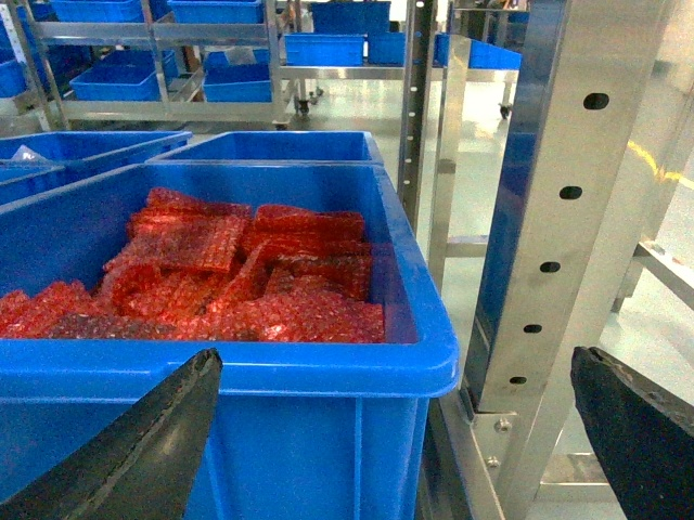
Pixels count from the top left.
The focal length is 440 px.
I need the actual distance from point 527,114 to the perforated metal shelf post at 564,195, not the on-screen one. Answer in inches. Digits only. 2.0
I'd like the distance from the camera to the perforated metal shelf post at 564,195. Answer in inches. Digits only. 9.6
Ranking point 363,277 and point 271,304 by distance from the camera, which comes out farther? point 363,277
Quick one: depth of point 35,417? Answer in inches. Digits only. 7.1
